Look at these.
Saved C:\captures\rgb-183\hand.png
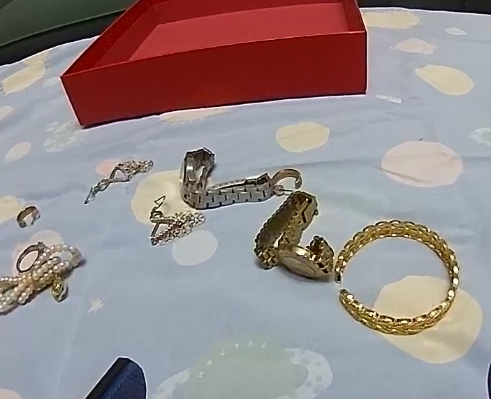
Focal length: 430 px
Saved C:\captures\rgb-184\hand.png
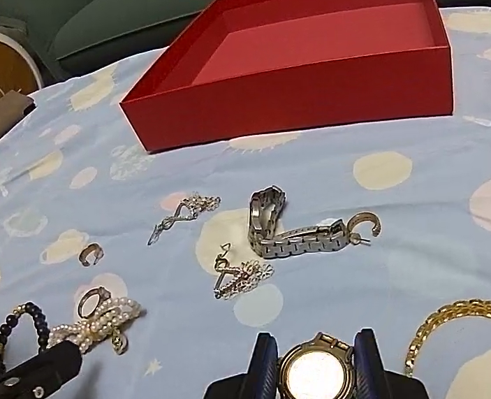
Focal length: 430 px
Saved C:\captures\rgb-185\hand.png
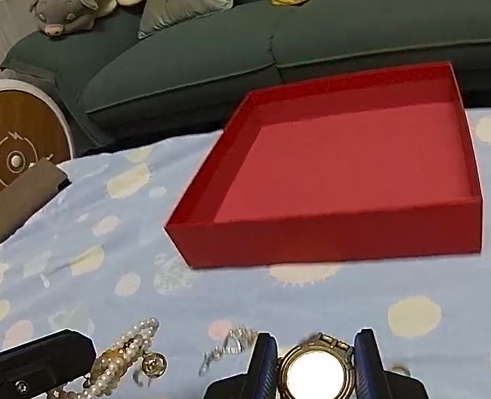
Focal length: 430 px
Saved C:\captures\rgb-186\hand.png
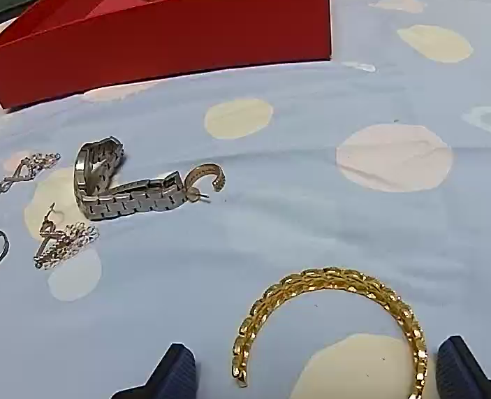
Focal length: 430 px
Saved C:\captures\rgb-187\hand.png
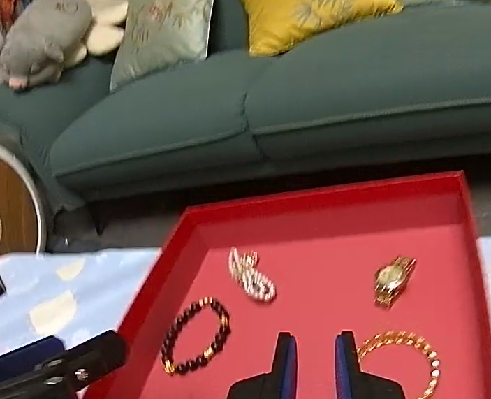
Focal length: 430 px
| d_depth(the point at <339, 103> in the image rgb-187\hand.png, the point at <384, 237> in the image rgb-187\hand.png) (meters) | 0.463 |
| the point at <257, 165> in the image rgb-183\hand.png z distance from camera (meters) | 0.263 |
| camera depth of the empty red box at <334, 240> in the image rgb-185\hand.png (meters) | 0.296 |
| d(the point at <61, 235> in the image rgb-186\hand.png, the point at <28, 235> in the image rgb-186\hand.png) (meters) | 0.022 |
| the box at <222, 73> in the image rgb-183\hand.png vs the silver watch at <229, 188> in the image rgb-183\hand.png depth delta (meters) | 0.065 |
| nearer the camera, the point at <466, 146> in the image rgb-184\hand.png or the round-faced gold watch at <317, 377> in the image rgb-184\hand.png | round-faced gold watch at <317, 377> in the image rgb-184\hand.png |
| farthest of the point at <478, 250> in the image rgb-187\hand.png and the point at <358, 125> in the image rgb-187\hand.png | point at <358, 125> in the image rgb-187\hand.png |
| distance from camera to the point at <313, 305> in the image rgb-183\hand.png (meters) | 0.183 |
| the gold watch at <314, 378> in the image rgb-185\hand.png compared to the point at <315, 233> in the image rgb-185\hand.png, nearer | gold watch at <314, 378> in the image rgb-185\hand.png |
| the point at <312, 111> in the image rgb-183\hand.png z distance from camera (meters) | 0.299 |
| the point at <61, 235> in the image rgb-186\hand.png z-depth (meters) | 0.179 |
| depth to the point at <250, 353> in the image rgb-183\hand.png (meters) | 0.171 |
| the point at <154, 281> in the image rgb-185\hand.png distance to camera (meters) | 0.379 |
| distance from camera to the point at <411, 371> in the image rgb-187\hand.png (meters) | 0.228 |
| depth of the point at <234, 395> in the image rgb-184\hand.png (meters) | 0.092 |
